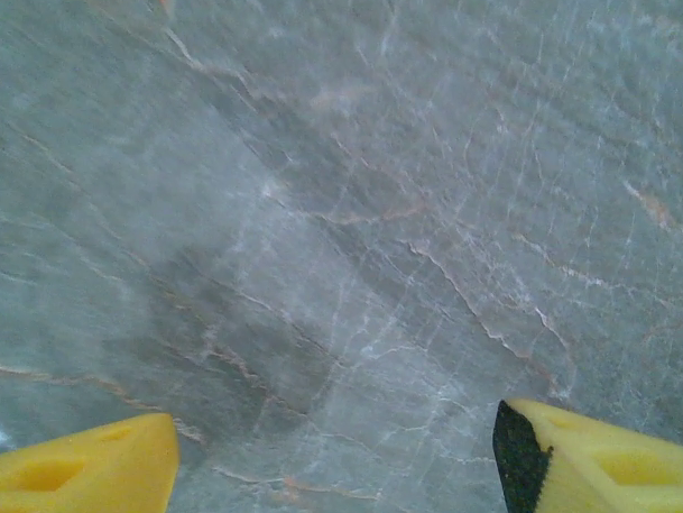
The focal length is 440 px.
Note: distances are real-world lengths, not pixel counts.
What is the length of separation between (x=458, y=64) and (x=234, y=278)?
0.13m

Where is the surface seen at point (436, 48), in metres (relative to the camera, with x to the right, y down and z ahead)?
(0.039, -0.085, 0.182)

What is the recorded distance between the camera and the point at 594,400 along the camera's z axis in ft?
0.65

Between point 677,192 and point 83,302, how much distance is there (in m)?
0.27

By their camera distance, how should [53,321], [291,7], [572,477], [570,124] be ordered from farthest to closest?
[570,124] > [291,7] > [53,321] > [572,477]

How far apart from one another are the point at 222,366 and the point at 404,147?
107 mm

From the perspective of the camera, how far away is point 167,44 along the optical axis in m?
0.15

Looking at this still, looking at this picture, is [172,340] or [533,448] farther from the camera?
[172,340]

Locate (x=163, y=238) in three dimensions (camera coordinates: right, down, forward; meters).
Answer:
(-0.060, -0.006, 0.145)

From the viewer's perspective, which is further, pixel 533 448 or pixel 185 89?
pixel 185 89

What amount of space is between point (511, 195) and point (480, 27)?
0.07 meters

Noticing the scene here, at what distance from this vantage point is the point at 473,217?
0.18 meters

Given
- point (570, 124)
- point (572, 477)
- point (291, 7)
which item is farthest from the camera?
point (570, 124)

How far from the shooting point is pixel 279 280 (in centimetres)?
15.7

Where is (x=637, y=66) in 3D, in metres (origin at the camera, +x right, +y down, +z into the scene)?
(0.144, -0.092, 0.217)

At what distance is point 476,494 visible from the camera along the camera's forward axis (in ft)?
0.58

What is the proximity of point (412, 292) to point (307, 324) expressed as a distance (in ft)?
0.14

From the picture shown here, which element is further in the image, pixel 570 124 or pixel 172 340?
pixel 570 124

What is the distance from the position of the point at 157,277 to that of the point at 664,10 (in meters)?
0.27

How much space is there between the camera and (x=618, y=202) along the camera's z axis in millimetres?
209

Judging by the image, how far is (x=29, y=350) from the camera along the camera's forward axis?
0.13m

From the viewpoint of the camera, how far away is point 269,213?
0.516ft

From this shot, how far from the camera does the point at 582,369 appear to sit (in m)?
0.20
